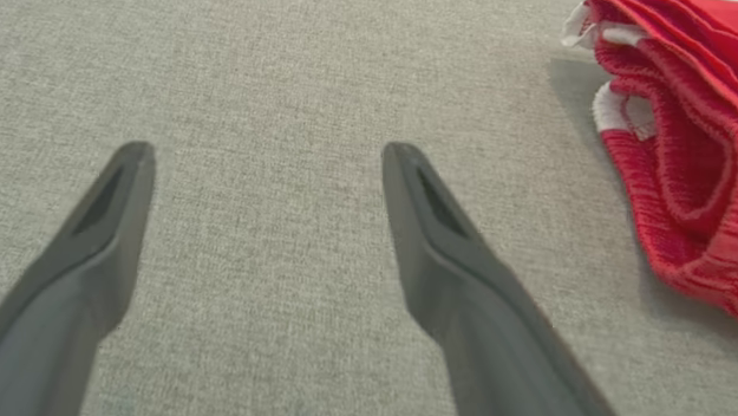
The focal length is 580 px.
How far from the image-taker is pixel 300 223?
0.19 metres

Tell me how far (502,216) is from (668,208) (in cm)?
5.2

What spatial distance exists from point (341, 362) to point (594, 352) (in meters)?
0.08

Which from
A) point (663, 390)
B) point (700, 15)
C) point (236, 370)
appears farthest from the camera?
point (700, 15)

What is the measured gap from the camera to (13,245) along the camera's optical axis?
163 millimetres

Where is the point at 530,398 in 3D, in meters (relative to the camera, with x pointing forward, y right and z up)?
(0.070, 0.017, -0.020)

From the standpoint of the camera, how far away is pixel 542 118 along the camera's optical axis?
0.26 meters

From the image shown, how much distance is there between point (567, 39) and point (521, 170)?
9.1cm

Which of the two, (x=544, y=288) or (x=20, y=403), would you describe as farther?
(x=544, y=288)

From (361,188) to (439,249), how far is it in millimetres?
127

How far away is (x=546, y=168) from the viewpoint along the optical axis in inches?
9.34

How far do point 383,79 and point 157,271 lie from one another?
13.1 centimetres

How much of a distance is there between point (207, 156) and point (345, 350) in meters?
0.08

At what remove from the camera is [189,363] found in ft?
0.52

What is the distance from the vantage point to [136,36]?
23.5 cm

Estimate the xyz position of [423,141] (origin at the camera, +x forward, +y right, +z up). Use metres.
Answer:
(0.231, 0.022, 0.027)

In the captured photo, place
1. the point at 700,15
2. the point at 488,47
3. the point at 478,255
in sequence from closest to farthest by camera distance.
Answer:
the point at 478,255
the point at 700,15
the point at 488,47

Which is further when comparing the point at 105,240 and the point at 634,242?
the point at 634,242

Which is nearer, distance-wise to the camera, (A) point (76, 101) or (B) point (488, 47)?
(A) point (76, 101)

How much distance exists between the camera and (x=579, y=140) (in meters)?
0.25

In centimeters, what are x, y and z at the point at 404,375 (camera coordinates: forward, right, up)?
(17.3, 1.0, -4.6)

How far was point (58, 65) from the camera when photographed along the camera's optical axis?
0.21 metres

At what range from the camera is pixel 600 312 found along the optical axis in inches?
7.92
